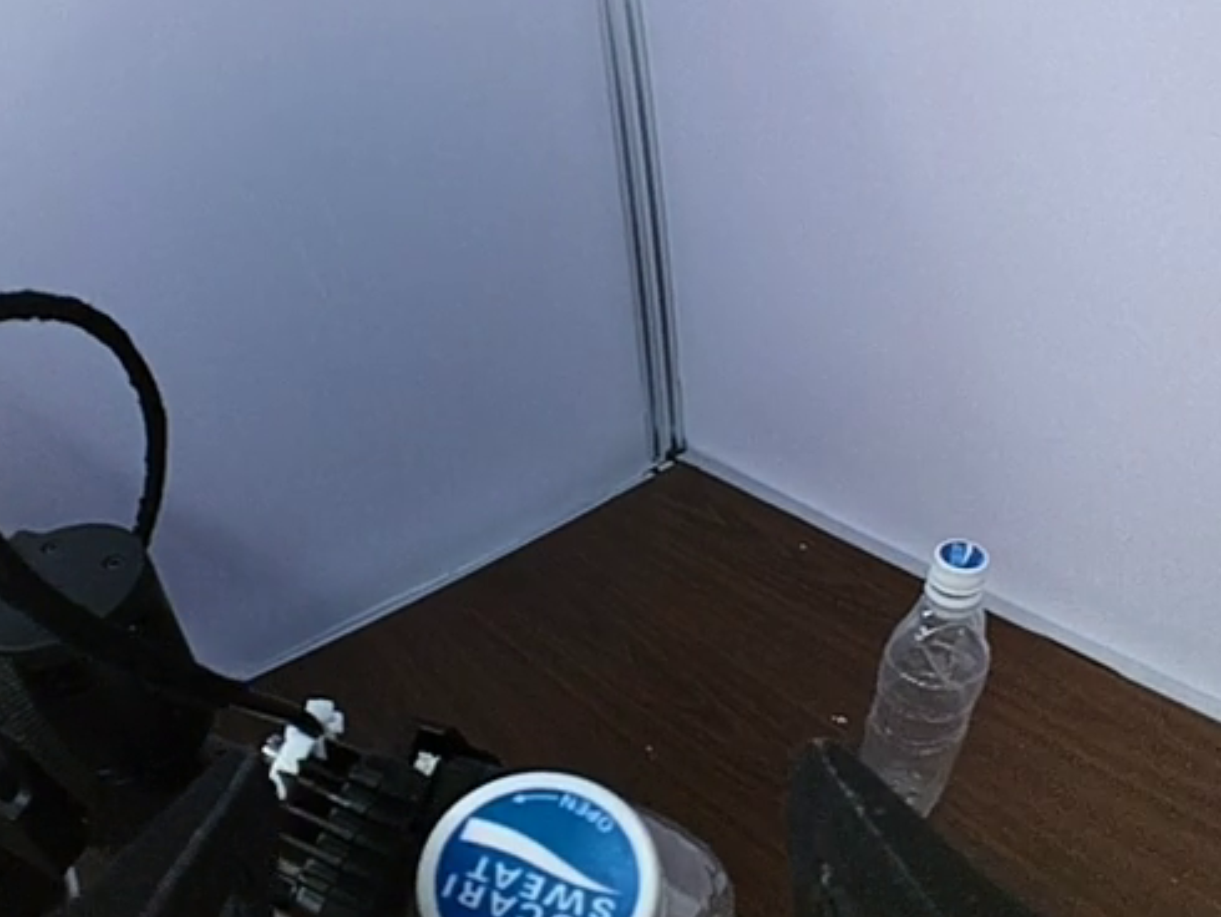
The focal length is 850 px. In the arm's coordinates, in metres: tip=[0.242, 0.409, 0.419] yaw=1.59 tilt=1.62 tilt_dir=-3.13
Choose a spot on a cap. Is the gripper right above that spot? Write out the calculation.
Cap: at (539, 858)
Where the gripper would land: (538, 811)
Gap right in the picture ≈ 0.000 m
Gap up in the picture ≈ -0.005 m
Picture right, in the arm's axes = (cos(yaw), sin(yaw)) = (cos(1.59), sin(1.59)) = (-0.019, 1.000)
Picture up, in the arm's axes = (-sin(yaw), cos(yaw)) = (-1.000, -0.019)
Move = gap right × picture right + gap up × picture up = 0.000 × (-0.019, 1.000) + (-0.005) × (-1.000, -0.019) = (0.005, 0.000) m
Target = tip + move = (0.242, 0.409) + (0.005, 0.000) = (0.247, 0.409) m
Distance to move = √(0.005² + 0.000²) = 0.005 m
Lined up (within 0.02 m)? 0.005 < 0.02, so yes
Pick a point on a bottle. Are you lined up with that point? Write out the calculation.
Bottle: at (938, 649)
Where the gripper would land: (538, 811)
Gap right in the picture ≈ 0.176 m
Gap up in the picture ≈ 0.237 m
Picture right, in the arm's axes = (cos(yaw), sin(yaw)) = (cos(1.59), sin(1.59)) = (-0.019, 1.000)
Picture up, in the arm's axes = (-sin(yaw), cos(yaw)) = (-1.000, -0.019)
Move = gap right × picture right + gap up × picture up = 0.176 × (-0.019, 1.000) + 0.237 × (-1.000, -0.019) = (-0.240, 0.171) m
Target = tip + move = (0.242, 0.409) + (-0.240, 0.171) = (0.002, 0.580) m
Distance to move = √((-0.240)² + 0.171²) = 0.295 m
Lined up (within 0.02 m)? 0.295 ≥ 0.02, so no
